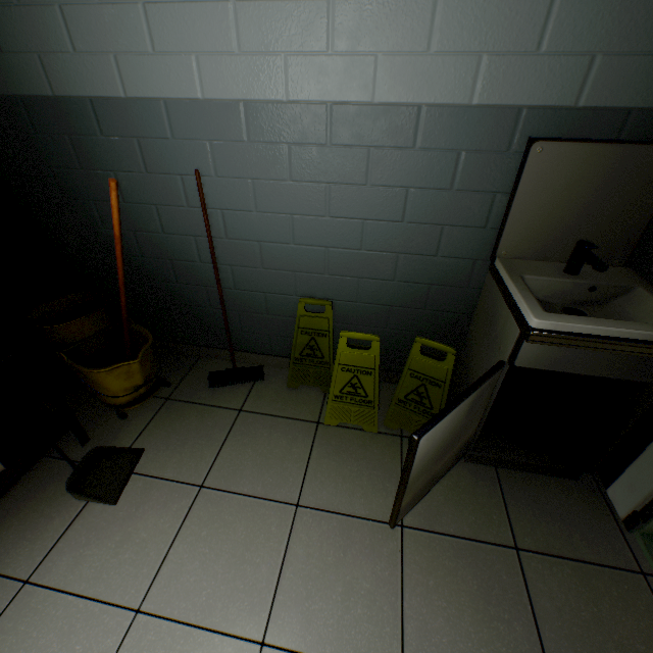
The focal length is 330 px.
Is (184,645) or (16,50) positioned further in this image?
(16,50)

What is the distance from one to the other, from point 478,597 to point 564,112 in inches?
77.8

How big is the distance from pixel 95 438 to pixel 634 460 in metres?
2.78

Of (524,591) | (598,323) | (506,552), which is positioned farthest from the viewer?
(506,552)

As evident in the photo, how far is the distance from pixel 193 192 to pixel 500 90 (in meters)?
1.52

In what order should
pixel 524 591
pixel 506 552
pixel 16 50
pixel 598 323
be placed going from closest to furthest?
pixel 598 323 < pixel 524 591 < pixel 506 552 < pixel 16 50

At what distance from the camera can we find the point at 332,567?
138 cm

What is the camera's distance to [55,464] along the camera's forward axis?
5.71 feet

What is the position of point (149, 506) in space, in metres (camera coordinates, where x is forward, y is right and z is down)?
(1.57, -0.85, 0.87)

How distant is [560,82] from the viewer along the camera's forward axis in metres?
1.27

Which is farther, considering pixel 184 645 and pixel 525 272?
pixel 525 272

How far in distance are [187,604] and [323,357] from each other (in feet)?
4.33

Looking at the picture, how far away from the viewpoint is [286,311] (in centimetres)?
212

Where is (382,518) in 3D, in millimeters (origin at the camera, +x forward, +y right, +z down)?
(1543, 263, 909)

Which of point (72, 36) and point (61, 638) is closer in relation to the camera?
point (61, 638)

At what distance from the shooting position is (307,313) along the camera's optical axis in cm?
204

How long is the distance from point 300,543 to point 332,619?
29 centimetres

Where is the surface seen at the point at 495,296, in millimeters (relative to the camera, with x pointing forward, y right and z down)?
(1565, 810, -144)

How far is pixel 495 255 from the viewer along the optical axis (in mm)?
1654

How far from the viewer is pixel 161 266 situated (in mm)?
2098

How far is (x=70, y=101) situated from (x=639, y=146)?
2584 millimetres

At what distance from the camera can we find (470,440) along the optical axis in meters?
1.64

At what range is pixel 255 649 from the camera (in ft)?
3.84
